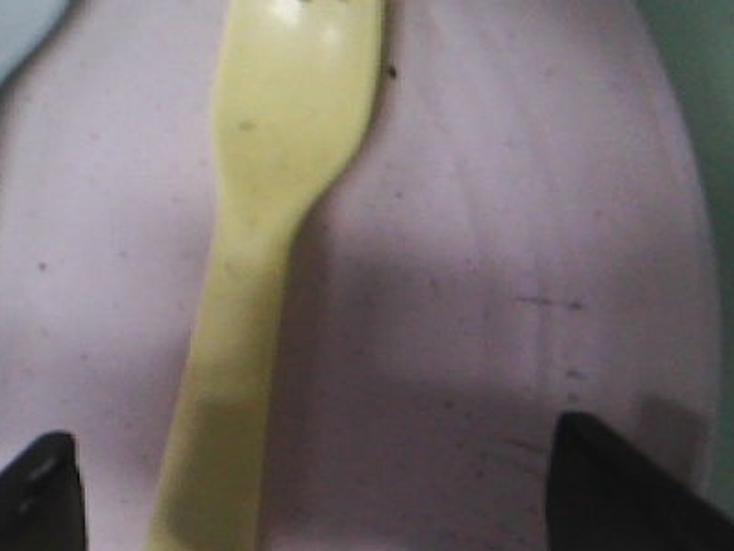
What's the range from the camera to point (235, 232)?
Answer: 13.3 centimetres
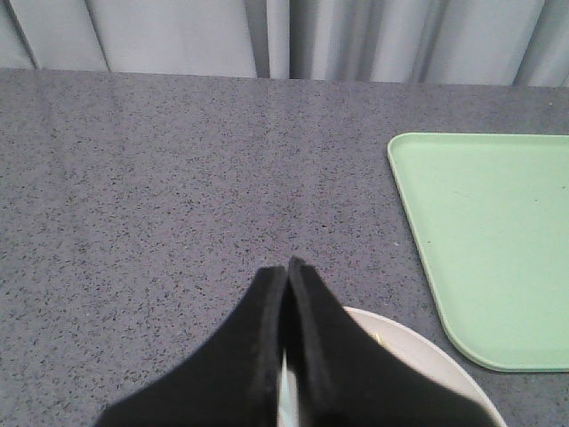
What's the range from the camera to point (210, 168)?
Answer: 43.8 centimetres
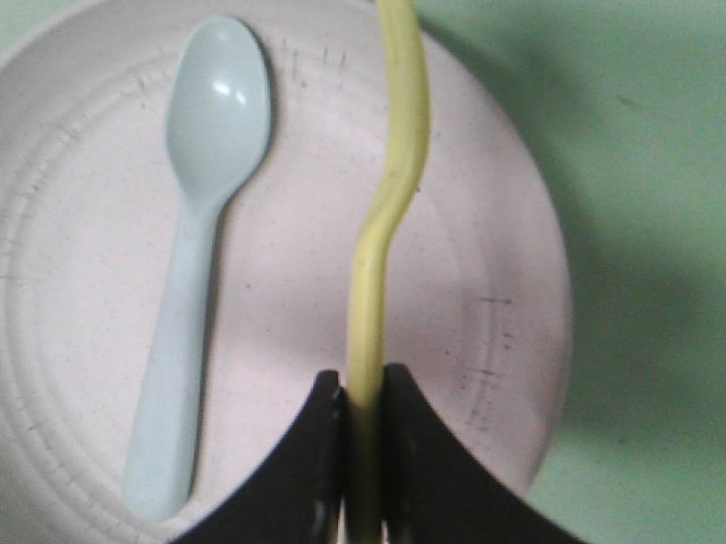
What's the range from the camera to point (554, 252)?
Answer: 15.4 centimetres
